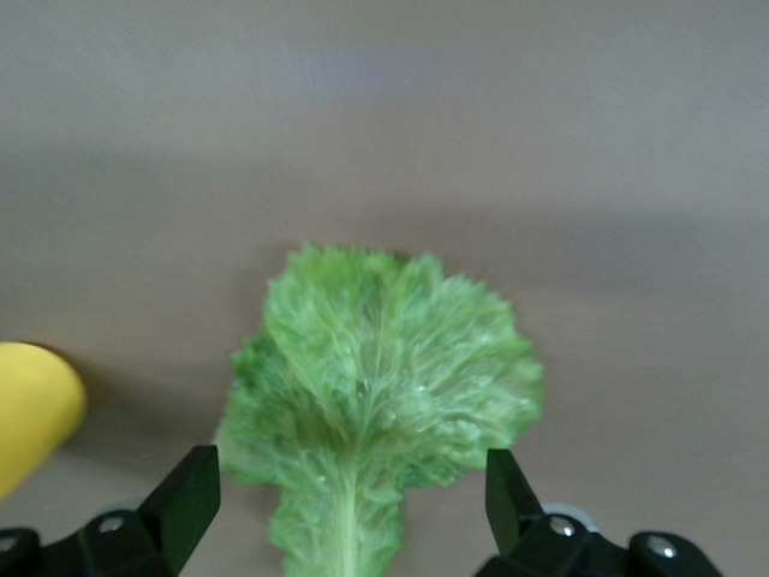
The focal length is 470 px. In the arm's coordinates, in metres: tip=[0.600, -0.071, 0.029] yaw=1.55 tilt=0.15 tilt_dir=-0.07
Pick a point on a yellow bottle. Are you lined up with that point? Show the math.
Yellow bottle: pixel (41, 390)
Spot straight below the gripper: (358, 442)
Error right in the picture ≈ -0.118 m
Error up in the picture ≈ 0.021 m
Picture right, in the arm's axes = (cos(yaw), sin(yaw)) = (cos(1.55), sin(1.55)) = (0.021, 1.000)
Picture up, in the arm's axes = (-sin(yaw), cos(yaw)) = (-1.000, 0.021)
Move = error right × picture right + error up × picture up = -0.118 × (0.021, 1.000) + 0.021 × (-1.000, 0.021) = (-0.023, -0.118) m
New position = tip + move = (0.600, -0.071) + (-0.023, -0.118) = (0.577, -0.189) m
Length of the move = √((-0.023)² + (-0.118)²) = 0.120 m
Lined up (within 0.02 m)? 0.120 ≥ 0.02, so no
